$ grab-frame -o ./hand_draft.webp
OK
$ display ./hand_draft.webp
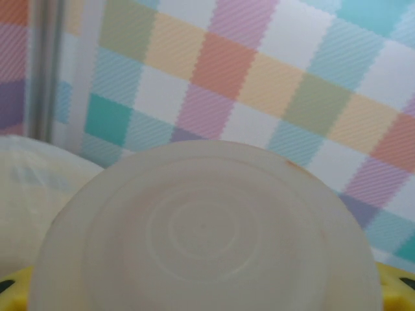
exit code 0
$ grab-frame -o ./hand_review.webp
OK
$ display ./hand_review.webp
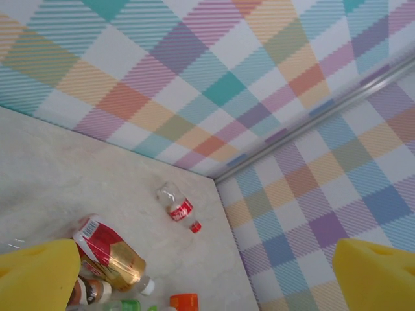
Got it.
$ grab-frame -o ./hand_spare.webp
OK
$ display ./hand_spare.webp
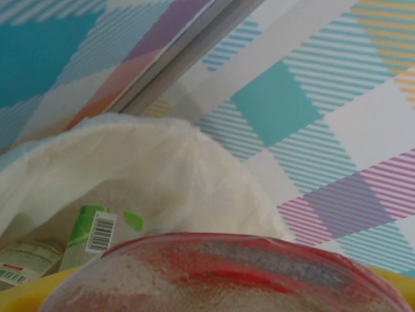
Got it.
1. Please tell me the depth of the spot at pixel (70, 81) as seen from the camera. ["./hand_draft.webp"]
~18.9 inches
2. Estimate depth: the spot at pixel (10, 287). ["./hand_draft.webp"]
~2.6 inches
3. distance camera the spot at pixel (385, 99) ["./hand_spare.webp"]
~13.4 inches
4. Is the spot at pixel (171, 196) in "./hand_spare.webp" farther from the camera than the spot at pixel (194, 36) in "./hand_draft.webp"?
no
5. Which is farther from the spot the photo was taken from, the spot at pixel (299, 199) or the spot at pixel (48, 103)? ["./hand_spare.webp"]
the spot at pixel (299, 199)
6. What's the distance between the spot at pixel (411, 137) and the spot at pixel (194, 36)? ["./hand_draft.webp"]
~16.1 inches
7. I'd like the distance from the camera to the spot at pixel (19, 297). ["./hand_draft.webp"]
~2.4 inches
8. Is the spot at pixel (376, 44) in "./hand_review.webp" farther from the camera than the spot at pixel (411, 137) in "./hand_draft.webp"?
yes
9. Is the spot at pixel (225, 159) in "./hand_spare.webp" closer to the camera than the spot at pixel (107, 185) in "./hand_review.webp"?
yes
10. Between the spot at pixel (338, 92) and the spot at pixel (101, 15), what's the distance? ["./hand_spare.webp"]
~10.8 inches
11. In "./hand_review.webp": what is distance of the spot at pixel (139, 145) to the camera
~28.3 inches
